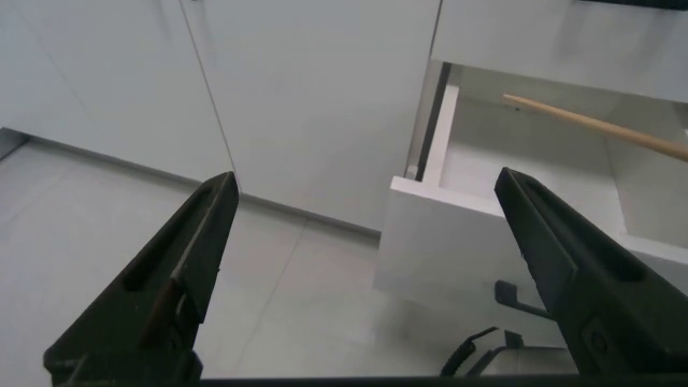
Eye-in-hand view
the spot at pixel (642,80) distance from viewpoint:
0.431 m
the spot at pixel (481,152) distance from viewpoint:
0.629 m
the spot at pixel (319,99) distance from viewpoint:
0.609 m
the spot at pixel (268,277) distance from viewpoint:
0.867 m
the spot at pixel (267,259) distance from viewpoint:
0.898 m
